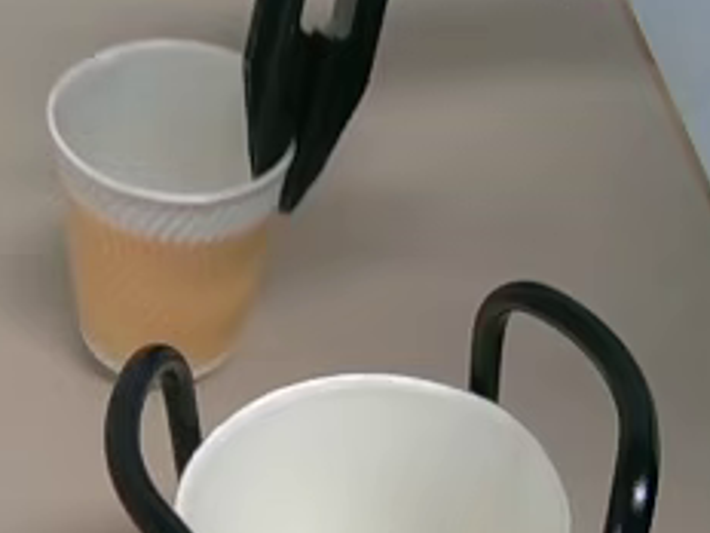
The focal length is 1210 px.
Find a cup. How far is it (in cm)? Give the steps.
Location: (169, 215)
Edges: (152, 40), (201, 370)
Apparent size = √((201 − 152)² + (370 − 40)²) = 334 px
Actual size ≈ 10.0 cm
Distance = focal length × actual size / apparent size = 1210 × 10.0 / 334 = 36.2 cm
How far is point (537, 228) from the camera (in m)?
0.413
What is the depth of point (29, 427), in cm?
36.9
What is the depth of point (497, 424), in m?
0.238
